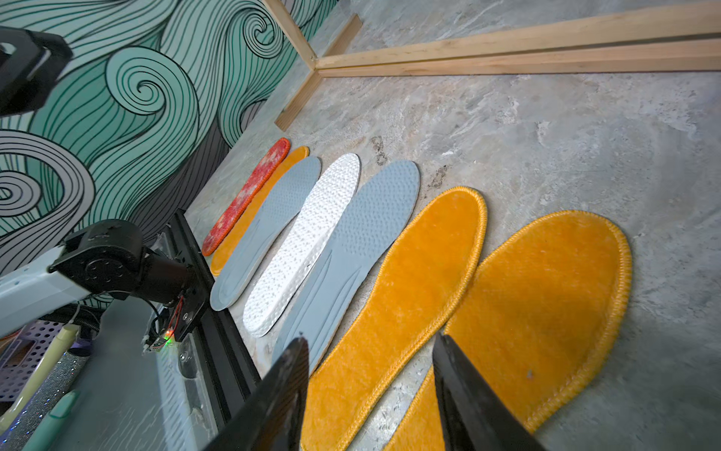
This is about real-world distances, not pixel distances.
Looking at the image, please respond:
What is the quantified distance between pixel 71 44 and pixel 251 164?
38.3 cm

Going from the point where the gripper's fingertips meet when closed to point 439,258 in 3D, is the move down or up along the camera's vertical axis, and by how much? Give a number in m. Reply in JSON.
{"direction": "up", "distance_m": 0.023}

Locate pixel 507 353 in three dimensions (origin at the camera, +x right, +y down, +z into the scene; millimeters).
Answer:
(87, 75, 157)

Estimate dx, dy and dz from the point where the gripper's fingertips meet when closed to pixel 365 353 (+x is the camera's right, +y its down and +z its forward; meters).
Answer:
(-0.002, 0.049, 0.112)

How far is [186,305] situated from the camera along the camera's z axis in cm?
39.6

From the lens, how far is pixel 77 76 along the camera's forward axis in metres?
0.501

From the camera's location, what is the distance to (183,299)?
0.408m

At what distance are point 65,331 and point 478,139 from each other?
82.8 cm

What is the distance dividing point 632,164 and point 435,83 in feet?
0.713

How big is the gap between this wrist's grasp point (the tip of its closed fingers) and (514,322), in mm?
115

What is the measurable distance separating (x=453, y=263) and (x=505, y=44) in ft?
0.647

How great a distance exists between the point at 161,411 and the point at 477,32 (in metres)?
0.614

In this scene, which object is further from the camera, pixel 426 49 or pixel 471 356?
pixel 426 49

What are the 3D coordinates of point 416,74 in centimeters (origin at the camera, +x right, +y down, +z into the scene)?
(6.5, -18.3, 33.5)

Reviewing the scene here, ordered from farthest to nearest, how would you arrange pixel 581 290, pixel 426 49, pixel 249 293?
pixel 249 293 > pixel 426 49 > pixel 581 290

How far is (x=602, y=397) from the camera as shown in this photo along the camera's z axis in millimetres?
130

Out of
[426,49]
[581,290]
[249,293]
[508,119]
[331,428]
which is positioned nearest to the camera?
[581,290]

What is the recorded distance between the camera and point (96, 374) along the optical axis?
48.6cm

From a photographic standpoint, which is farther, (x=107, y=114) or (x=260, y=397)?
(x=107, y=114)

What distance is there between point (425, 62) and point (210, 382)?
1.460ft

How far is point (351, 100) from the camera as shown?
0.421 m

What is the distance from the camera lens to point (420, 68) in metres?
0.315

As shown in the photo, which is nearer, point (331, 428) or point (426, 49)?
point (331, 428)

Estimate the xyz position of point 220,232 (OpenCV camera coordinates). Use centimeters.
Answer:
(-26.3, 1.6, 45.6)

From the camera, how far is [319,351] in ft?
0.759

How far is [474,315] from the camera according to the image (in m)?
0.177

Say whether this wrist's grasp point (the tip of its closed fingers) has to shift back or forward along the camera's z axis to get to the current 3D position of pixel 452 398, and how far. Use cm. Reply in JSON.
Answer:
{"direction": "back", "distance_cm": 2.5}
